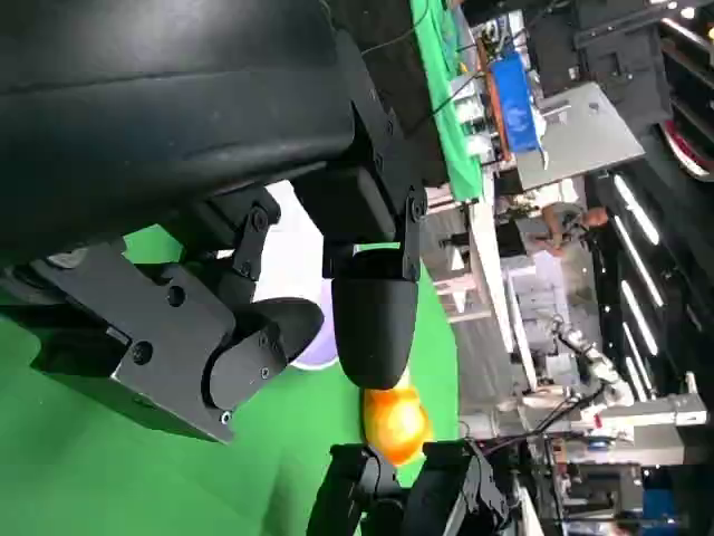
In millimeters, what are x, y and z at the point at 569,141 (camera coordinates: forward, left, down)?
(1547, -732, -457)

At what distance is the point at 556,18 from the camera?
235.0cm

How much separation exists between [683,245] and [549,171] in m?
3.82

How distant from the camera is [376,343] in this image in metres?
0.13

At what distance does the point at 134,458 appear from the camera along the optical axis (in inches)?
7.07

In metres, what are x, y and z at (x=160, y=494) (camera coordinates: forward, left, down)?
(0.187, 0.087, 0.097)

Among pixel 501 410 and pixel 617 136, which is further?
pixel 501 410

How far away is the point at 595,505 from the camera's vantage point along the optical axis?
8.921 ft

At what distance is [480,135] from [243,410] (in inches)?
40.88

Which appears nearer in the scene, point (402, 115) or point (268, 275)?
point (268, 275)

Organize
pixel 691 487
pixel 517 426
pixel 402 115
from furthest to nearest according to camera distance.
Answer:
1. pixel 691 487
2. pixel 517 426
3. pixel 402 115

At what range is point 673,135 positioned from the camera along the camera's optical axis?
426.9cm

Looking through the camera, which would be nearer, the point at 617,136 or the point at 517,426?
the point at 617,136

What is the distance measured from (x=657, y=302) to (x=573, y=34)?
131.20 inches

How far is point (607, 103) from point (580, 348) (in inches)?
47.53

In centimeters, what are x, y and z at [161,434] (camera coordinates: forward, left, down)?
(19.4, 9.0, 7.4)

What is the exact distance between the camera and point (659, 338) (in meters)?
4.62

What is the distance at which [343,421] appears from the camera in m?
0.36

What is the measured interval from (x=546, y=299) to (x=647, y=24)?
2827 millimetres

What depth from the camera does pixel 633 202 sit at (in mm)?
4527

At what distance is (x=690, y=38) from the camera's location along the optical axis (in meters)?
3.64

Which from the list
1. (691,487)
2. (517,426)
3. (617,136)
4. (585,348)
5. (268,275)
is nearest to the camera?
(268,275)

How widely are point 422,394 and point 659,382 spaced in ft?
17.09
